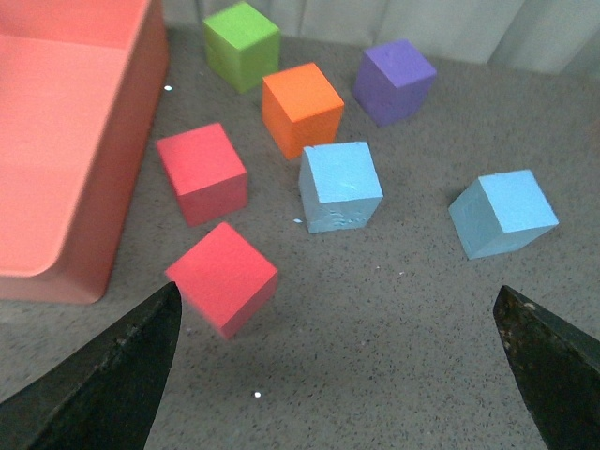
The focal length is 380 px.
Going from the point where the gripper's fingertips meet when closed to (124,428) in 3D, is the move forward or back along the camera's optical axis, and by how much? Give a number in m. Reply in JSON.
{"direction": "back", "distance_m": 0.026}

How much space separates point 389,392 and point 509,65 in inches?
18.74

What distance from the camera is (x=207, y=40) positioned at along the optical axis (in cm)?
41.2

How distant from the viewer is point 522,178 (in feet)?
1.128

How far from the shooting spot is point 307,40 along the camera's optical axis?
0.481 m

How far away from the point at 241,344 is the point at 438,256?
204 mm

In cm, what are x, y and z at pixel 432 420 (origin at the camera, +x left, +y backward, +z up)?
(-10.7, -29.7, -15.2)

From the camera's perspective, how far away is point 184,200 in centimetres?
30.2

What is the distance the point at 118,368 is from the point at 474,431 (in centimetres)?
31.6

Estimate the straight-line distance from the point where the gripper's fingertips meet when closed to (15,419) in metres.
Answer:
0.069

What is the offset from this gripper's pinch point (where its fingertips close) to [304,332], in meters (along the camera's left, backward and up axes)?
(0.005, -0.214, -0.065)

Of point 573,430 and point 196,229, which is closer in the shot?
point 573,430

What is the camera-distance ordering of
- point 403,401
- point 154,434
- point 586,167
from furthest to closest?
point 586,167, point 403,401, point 154,434

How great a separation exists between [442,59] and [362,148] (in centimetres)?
26.5

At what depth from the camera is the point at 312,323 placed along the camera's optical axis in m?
0.320

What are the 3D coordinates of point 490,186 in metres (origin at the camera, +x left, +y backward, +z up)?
(-0.172, -0.335, 0.040)

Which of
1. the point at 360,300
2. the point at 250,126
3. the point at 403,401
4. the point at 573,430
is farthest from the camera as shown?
the point at 250,126

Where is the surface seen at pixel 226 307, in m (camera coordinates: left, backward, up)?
(0.051, -0.260, -0.053)

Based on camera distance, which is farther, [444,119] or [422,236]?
[444,119]

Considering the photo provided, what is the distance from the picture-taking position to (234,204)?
0.349m

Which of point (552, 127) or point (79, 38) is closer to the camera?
point (79, 38)

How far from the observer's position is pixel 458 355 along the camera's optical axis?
0.323 metres

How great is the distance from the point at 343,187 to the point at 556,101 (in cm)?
38.0

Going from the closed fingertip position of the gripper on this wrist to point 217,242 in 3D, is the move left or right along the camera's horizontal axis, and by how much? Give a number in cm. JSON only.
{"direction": "left", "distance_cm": 7.1}

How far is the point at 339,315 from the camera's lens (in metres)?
0.327

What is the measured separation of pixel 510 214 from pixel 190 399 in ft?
0.999

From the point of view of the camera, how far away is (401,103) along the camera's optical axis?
40.6cm
